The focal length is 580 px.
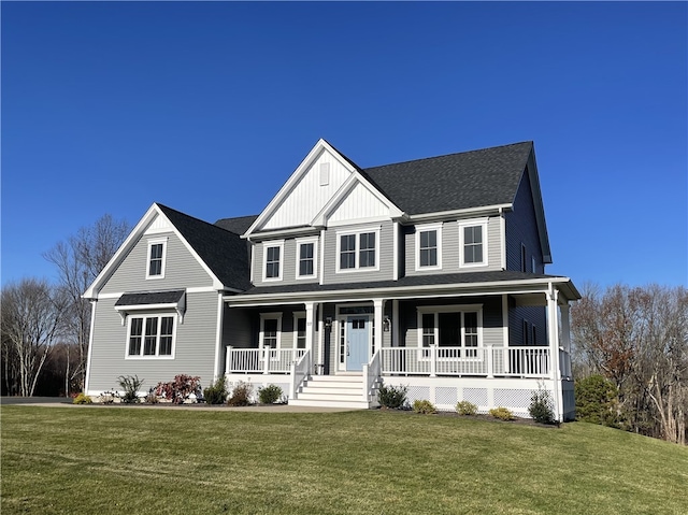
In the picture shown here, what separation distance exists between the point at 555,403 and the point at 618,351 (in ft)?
70.2

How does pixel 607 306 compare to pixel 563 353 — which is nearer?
pixel 563 353

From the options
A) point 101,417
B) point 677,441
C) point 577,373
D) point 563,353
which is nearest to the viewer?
point 101,417

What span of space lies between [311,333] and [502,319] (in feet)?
21.0

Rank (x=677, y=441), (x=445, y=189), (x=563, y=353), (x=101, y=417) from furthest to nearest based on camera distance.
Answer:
(x=677, y=441) → (x=445, y=189) → (x=563, y=353) → (x=101, y=417)

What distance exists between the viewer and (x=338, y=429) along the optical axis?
1244 centimetres

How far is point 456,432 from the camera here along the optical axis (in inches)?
492

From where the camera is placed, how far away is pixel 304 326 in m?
22.1

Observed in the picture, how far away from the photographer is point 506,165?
21.6 meters

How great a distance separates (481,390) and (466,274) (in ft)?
12.9

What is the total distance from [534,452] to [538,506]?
3.75 metres

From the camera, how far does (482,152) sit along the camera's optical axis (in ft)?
76.7

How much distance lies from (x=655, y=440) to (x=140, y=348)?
18034 millimetres

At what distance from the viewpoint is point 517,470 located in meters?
9.34

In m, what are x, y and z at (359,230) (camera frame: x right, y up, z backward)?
(0.57, 0.98, -21.09)

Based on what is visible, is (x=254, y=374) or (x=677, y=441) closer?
(x=254, y=374)

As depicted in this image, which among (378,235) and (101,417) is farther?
(378,235)

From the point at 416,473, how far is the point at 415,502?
1473mm

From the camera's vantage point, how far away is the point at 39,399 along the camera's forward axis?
2466 cm

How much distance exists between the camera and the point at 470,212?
19375mm

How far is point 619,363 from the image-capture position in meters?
33.7

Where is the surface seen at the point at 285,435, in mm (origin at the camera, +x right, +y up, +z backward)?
(-1172, -3569, -11602)

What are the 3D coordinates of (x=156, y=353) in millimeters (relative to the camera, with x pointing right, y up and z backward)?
(-7252, -3699, -22422)
